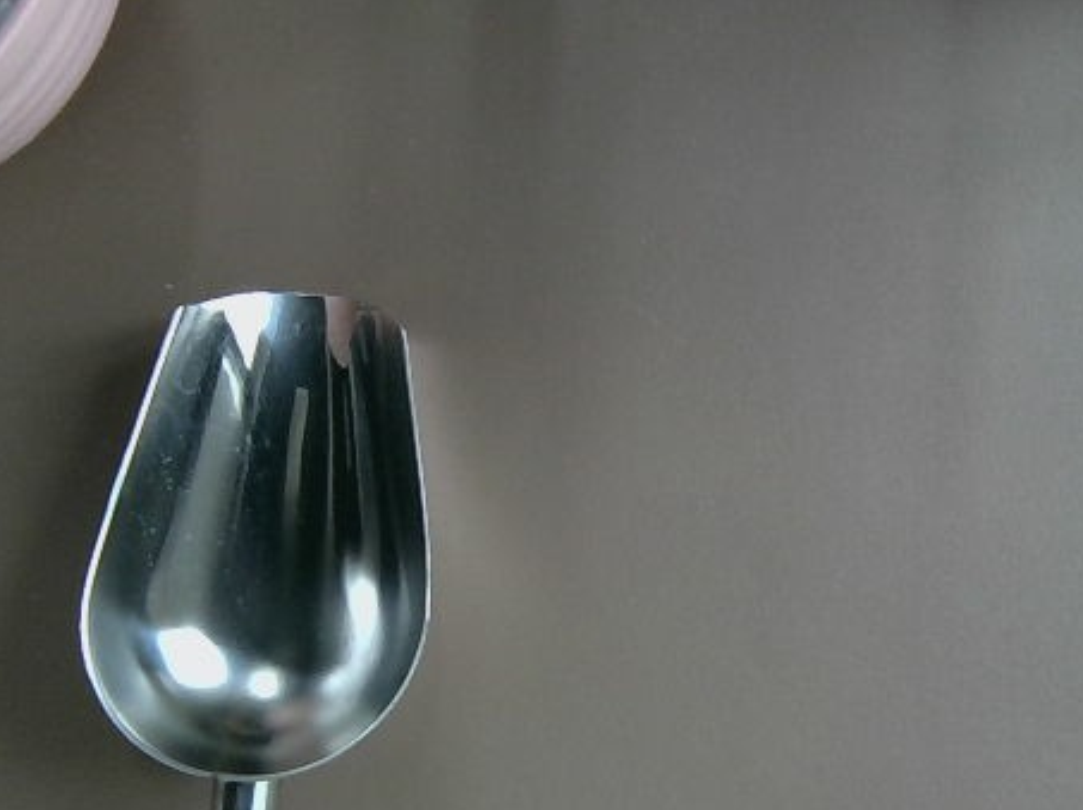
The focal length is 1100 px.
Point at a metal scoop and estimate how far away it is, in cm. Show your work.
Location: (257, 588)
Edges: (83, 647), (367, 731)
Size in pixels = √((367 − 83)² + (731 − 647)²) = 296 px
True size ≈ 8.4 cm
Depth = focal length × true size / size in pixels = 1100 × 8.4 / 296 = 31.2 cm
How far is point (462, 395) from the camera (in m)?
0.35
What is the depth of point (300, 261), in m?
0.35
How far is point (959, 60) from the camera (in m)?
0.35
